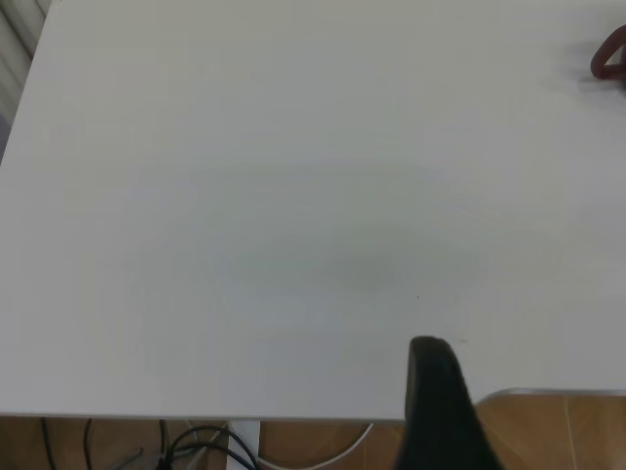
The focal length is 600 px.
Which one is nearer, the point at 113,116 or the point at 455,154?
the point at 455,154

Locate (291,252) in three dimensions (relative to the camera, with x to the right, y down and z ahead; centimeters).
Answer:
(-2.3, 0.8, 49.9)

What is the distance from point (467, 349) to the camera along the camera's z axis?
455 mm

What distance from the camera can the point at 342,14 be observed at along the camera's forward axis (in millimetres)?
615

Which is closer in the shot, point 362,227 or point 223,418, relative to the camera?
point 223,418

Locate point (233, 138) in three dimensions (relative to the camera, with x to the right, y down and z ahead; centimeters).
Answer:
(-8.0, -9.6, 55.2)

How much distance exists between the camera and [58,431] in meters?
1.196

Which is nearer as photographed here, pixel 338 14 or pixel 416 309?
pixel 416 309

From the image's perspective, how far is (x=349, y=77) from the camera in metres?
0.578

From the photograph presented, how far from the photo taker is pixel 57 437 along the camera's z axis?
1.191m

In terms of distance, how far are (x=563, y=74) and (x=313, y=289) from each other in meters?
0.316

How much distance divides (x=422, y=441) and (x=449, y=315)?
15.42 inches

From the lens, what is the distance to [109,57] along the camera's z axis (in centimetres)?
60.3

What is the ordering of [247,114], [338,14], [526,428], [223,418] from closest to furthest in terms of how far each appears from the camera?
1. [223,418]
2. [247,114]
3. [338,14]
4. [526,428]

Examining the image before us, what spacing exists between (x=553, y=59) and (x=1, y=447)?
1192 millimetres

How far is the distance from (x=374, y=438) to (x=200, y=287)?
2.515ft

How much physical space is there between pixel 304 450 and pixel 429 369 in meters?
1.109

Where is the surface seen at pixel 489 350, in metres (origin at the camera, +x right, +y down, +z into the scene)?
(0.128, 0.081, 0.454)

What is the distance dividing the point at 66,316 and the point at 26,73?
324 mm

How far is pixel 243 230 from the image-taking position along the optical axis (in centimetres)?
51.0

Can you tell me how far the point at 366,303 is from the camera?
475 mm

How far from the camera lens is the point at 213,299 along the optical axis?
1.585 ft

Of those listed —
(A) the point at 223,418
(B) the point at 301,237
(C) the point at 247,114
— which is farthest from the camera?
(C) the point at 247,114
